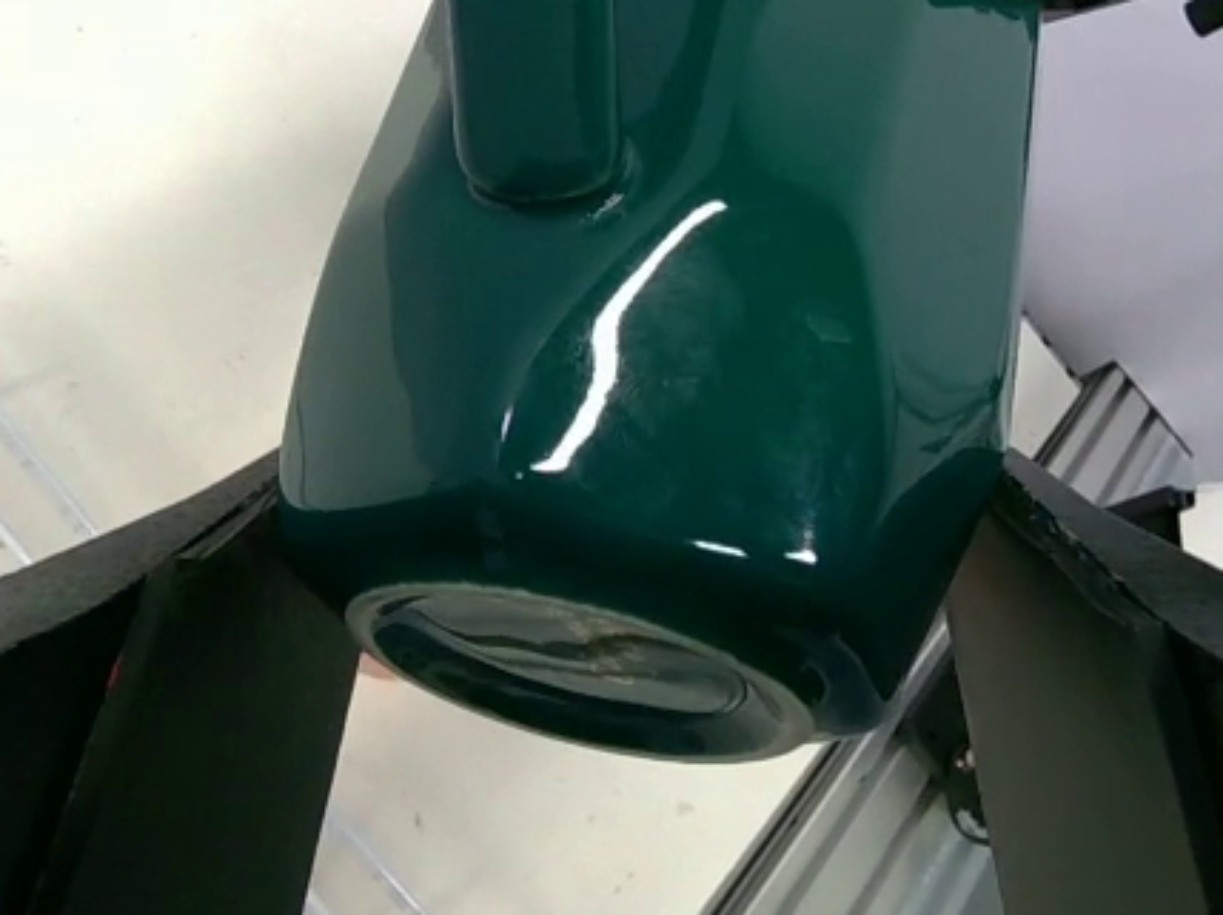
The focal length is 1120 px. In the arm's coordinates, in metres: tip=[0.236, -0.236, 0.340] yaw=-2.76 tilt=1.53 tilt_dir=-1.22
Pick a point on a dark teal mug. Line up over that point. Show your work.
Dark teal mug: at (645, 440)
Spot straight below the gripper: (664, 439)
Error right in the picture ≈ -0.025 m
Error up in the picture ≈ -0.027 m
Picture right, in the arm's axes = (cos(yaw), sin(yaw)) = (cos(-2.76), sin(-2.76)) = (-0.928, -0.372)
Picture up, in the arm's axes = (-sin(yaw), cos(yaw)) = (0.372, -0.928)
Move = error right × picture right + error up × picture up = -0.025 × (-0.928, -0.372) + (-0.027) × (0.372, -0.928) = (0.013, 0.034) m
New position = tip + move = (0.236, -0.236) + (0.013, 0.034) = (0.249, -0.202) m
Length of the move = √(0.013² + 0.034²) = 0.036 m
Lined up already (within 0.02 m)? 0.036 ≥ 0.02, so no
